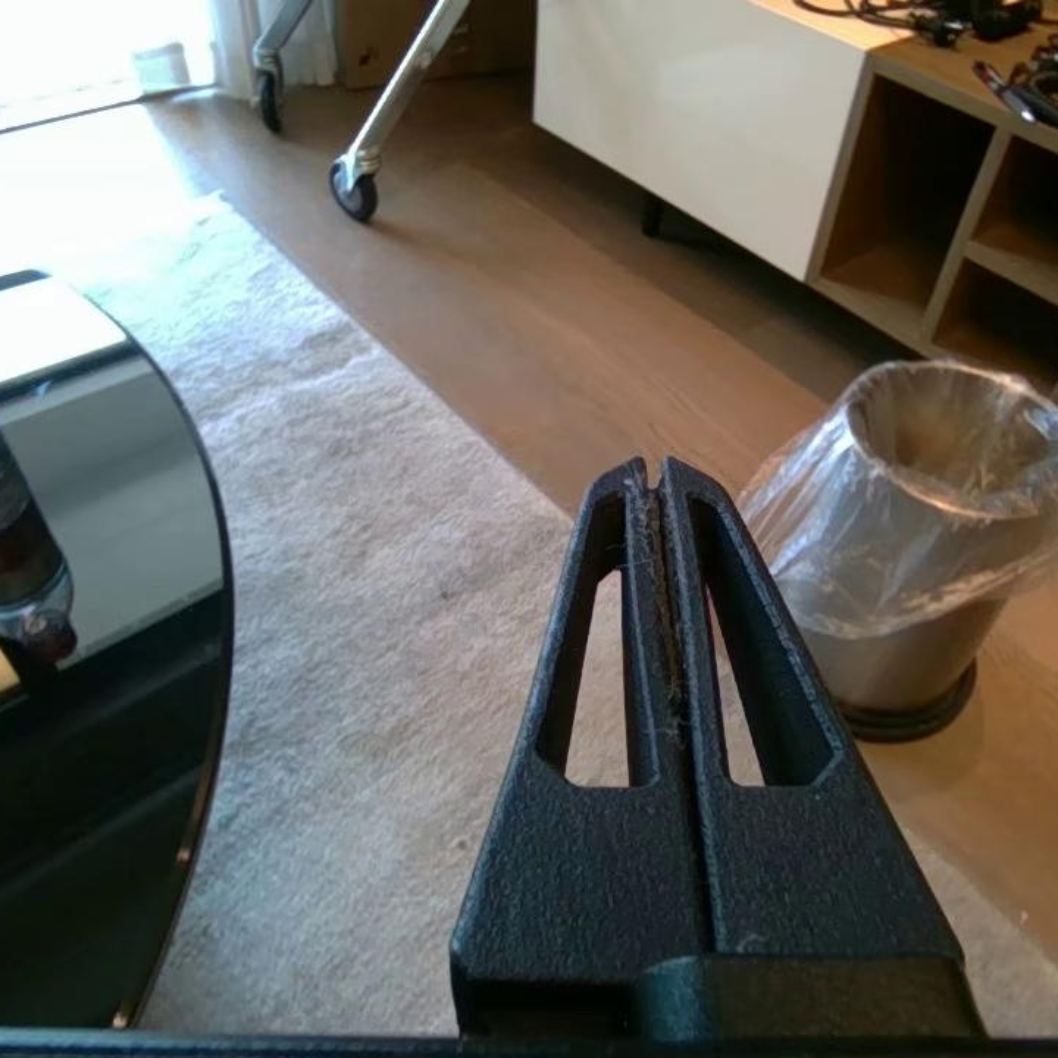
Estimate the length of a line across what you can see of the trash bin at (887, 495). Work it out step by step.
Actual size: about 23.5 cm
Edges: (819, 419), (997, 617)
Size in pixels = sqrt((997 - 819)^2 + (617 - 419)^2) = 266 px
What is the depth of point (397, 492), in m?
1.137
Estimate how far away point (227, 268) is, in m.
1.440
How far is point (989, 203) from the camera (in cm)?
105.0
